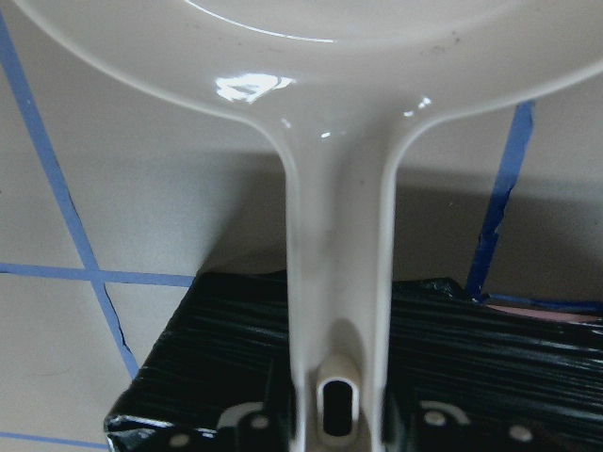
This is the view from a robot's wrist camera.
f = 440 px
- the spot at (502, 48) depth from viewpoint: 6.1 in
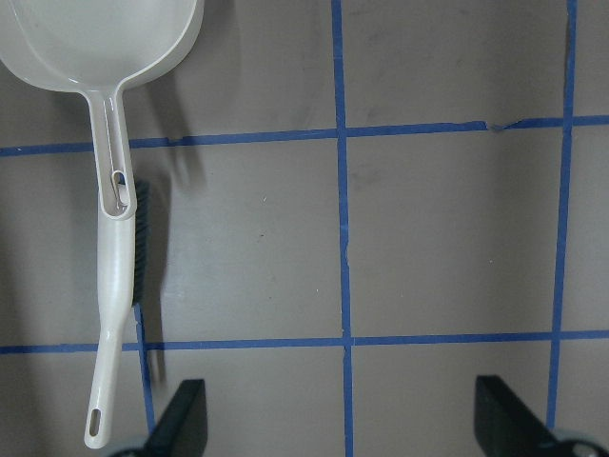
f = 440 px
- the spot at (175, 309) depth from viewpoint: 20.4 in
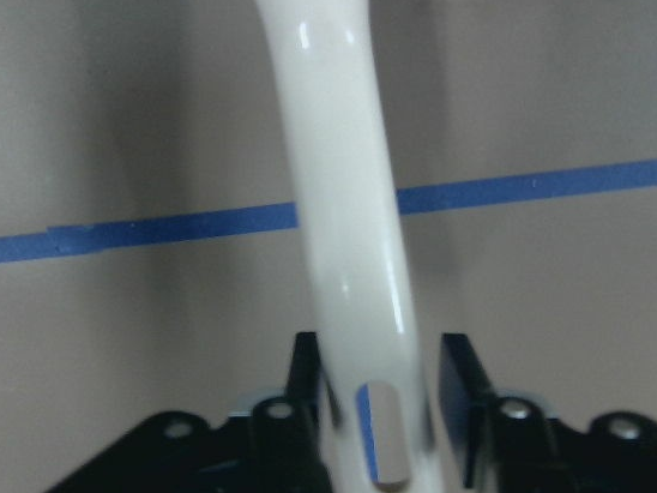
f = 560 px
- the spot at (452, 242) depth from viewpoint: 8.1 in
